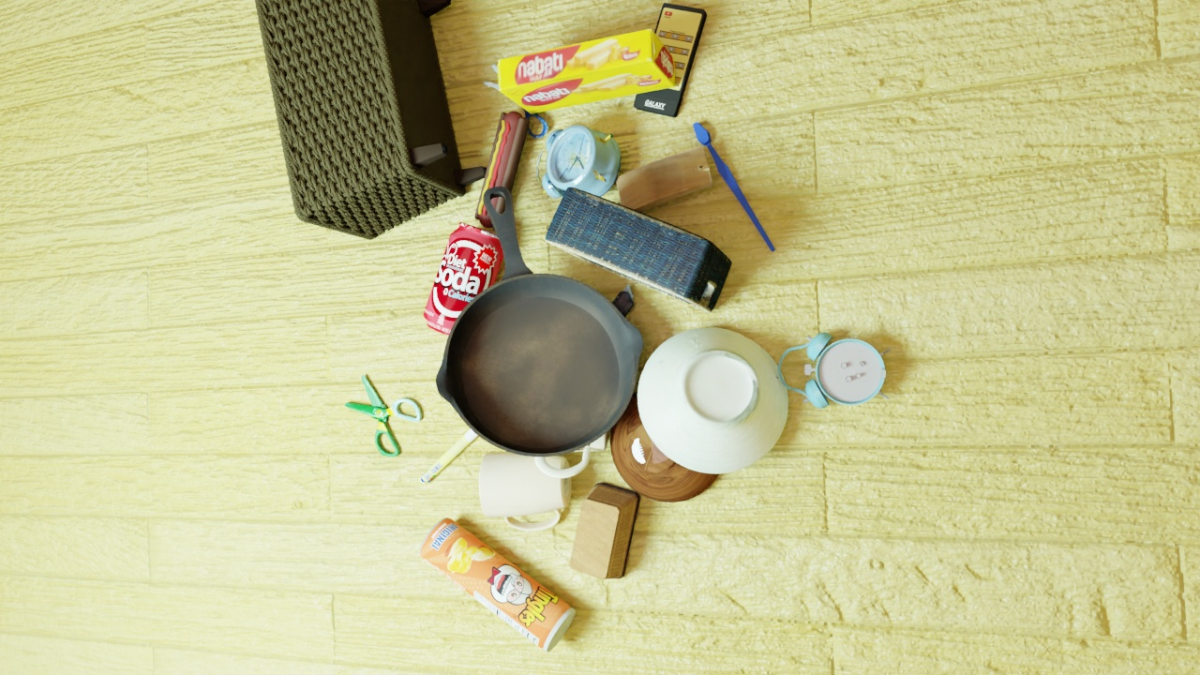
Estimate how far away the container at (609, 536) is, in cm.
106.2
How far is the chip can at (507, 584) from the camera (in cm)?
111.1
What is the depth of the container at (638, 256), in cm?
100.8
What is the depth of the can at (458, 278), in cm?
112.9
